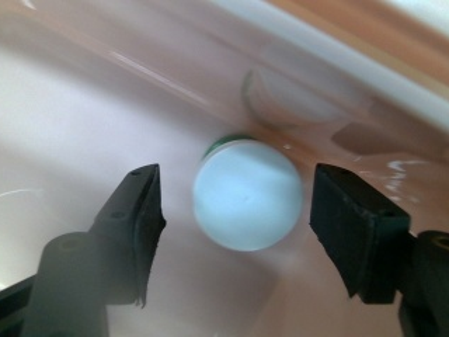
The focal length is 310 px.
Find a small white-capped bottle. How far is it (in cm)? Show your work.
Location: (247, 194)
Edge pixels: (247, 139), (247, 250)
Size in pixels = 250 − 139 = 111 px
Physical size ≈ 4.0 cm
Depth = focal length × physical size / size in pixels = 310 × 4.0 / 111 = 11.2 cm
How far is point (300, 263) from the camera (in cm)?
17.4
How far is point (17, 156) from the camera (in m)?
0.17
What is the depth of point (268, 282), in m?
0.17
